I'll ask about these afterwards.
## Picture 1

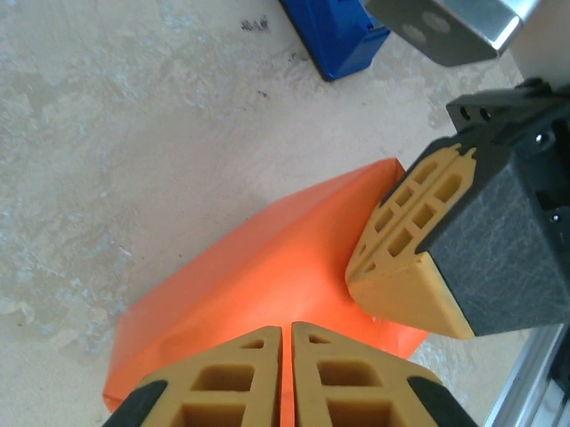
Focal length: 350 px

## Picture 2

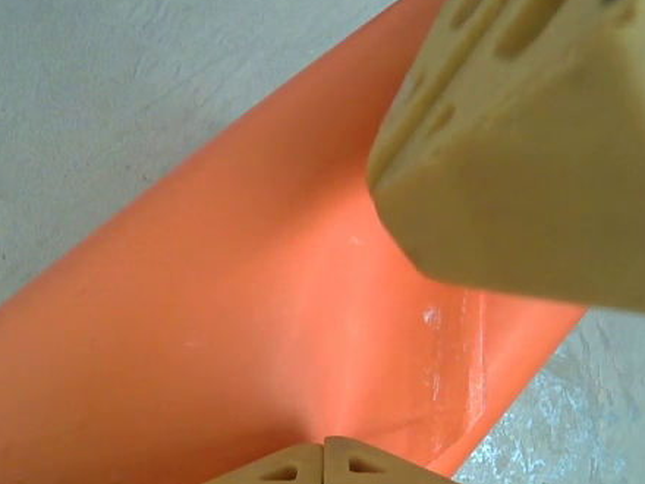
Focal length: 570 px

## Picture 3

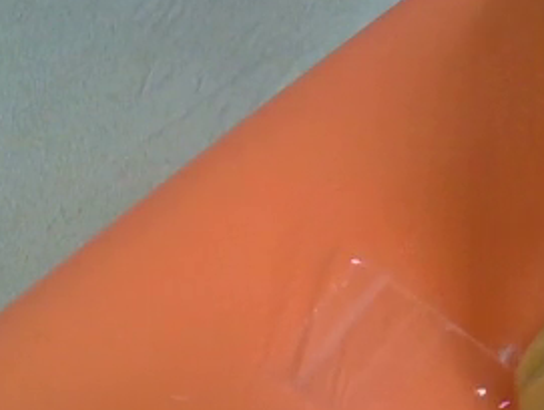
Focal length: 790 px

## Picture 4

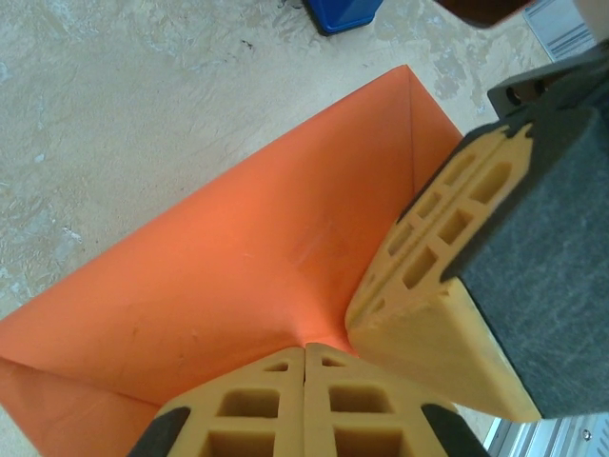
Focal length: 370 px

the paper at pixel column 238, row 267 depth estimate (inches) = 4
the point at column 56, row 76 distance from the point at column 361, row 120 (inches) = 8
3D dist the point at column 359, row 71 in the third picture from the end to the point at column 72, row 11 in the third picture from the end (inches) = 7
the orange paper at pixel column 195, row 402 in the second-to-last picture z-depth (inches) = 4
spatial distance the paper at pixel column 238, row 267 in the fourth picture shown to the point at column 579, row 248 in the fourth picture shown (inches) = 3
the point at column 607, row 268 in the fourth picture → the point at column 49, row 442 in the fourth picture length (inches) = 4
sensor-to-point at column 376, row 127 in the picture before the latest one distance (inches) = 4
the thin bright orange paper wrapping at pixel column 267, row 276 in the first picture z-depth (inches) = 5
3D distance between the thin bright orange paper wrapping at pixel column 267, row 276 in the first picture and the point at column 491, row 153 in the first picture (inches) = 3
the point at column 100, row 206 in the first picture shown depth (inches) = 10
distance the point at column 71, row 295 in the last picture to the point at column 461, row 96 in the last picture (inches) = 16
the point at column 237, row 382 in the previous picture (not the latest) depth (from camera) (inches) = 4
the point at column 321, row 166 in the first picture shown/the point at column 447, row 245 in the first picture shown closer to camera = point at column 447, row 245 in the first picture shown
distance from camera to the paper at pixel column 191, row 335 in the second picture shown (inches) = 3
